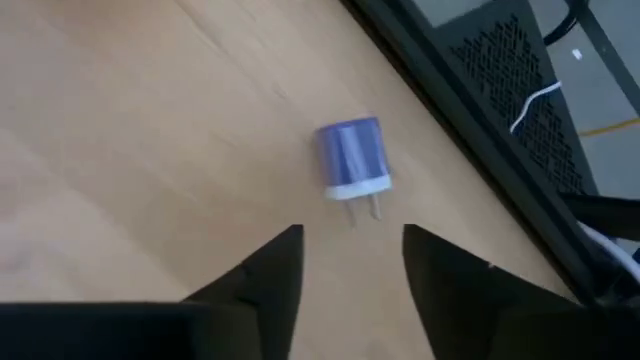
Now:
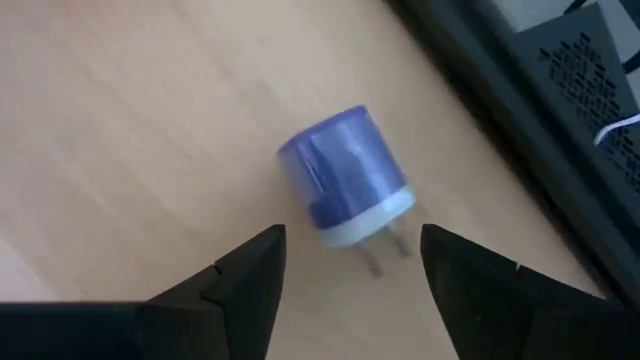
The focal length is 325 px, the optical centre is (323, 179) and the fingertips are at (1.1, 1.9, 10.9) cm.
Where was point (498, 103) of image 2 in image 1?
[441, 97]
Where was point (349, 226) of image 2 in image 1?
[344, 188]
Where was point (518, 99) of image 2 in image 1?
[454, 94]
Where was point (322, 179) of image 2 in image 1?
[337, 159]
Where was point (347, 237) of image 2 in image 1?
[340, 194]
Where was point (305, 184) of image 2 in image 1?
[325, 163]
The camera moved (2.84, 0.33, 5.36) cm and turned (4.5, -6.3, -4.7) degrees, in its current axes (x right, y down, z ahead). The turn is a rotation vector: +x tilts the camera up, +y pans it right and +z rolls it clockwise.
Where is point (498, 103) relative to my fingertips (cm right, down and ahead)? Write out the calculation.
In image 1: (441, 97)
Lens distortion: small
With the camera's turn undone = (441, 97) rotated by (-4.5, 6.3, 4.7) degrees = (487, 132)
Parallax in y = 132 - 103 = 29 px
Pixels from centre = 132 - 179 = -47 px
Depth = (focal length × move down - pixels from centre × move ahead) / parallax = (325 × 0.33 - (-47) × 5.36) / 29 = (107.25 - (-251.92)) / 29 = 359.17 / 29 = 12.4 cm
Right of the camera = (x - centre x) × depth / focal length = (498 - 323) × 12.4 / 325 = 6.7 cm
Down from the camera = (y - centre y) × depth / focal length = (103 - 179) × 12.4 / 325 = -2.9 cm
Offset = (right, down, depth) - fingertips = (6.7, -2.9, 12.4) - (1.1, 1.9, 10.9) = (5.6, -4.8, 1.5) cm
Between the fingers? no
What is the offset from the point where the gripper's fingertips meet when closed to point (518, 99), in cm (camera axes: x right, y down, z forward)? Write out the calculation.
In image 1: (454, 94)
Lens distortion: small
With the camera's turn undone = (454, 94) rotated by (-4.5, 6.3, 4.7) degrees = (501, 130)
Parallax in y = 130 - 99 = 31 px
Pixels from centre = 130 - 179 = -49 px
Depth = (focal length × move down - pixels from centre × move ahead) / parallax = (325 × 0.33 - (-49) × 5.36) / 31 = (107.25 - (-262.64)) / 31 = 369.89 / 31 = 11.9 cm
Right of the camera = (x - centre x) × depth / focal length = (518 - 323) × 11.9 / 325 = 7.1 cm
Down from the camera = (y - centre y) × depth / focal length = (99 - 179) × 11.9 / 325 = -2.9 cm
Offset = (right, down, depth) - fingertips = (7.1, -2.9, 11.9) - (1.1, 1.9, 10.9) = (6.0, -4.8, 1.0) cm
Between the fingers? no
